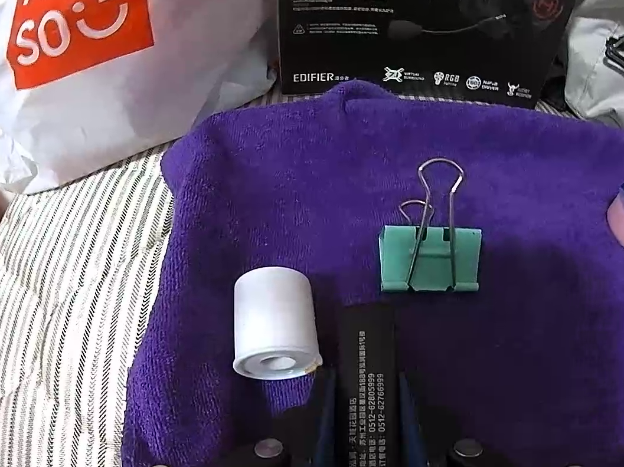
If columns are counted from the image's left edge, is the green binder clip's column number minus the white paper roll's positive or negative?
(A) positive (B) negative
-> (A) positive
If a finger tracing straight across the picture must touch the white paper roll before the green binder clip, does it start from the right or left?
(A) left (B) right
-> (A) left
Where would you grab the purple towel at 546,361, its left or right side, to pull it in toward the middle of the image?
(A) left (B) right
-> (A) left
